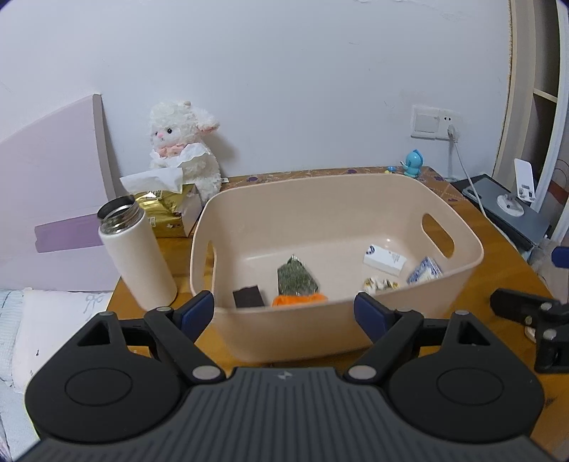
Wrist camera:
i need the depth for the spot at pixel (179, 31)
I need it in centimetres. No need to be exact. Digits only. 41
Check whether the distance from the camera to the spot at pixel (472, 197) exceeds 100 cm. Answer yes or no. No
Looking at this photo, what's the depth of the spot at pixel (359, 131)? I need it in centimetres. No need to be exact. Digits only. 60
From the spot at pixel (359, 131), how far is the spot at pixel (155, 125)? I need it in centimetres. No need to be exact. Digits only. 46
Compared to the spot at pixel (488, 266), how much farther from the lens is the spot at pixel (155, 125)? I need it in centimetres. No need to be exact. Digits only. 10
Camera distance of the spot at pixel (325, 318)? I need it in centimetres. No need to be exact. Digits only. 20
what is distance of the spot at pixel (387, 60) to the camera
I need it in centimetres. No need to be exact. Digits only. 50
